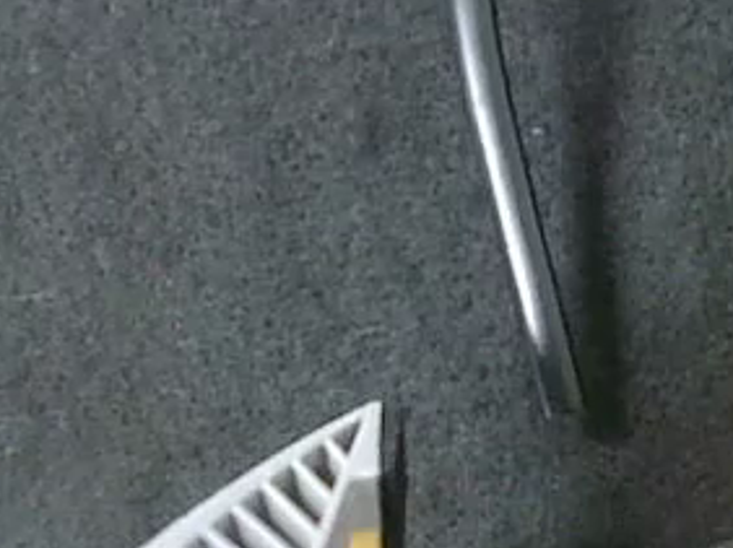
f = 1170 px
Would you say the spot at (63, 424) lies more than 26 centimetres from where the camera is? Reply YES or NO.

NO

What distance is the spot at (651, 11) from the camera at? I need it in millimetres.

roughly 144 millimetres

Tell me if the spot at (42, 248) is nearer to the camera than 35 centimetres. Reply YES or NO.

YES

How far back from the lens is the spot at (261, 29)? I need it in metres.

roughly 0.168 metres

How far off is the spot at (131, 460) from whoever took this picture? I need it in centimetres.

roughly 16.9 centimetres

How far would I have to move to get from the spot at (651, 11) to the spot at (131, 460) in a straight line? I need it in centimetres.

roughly 9.4 centimetres

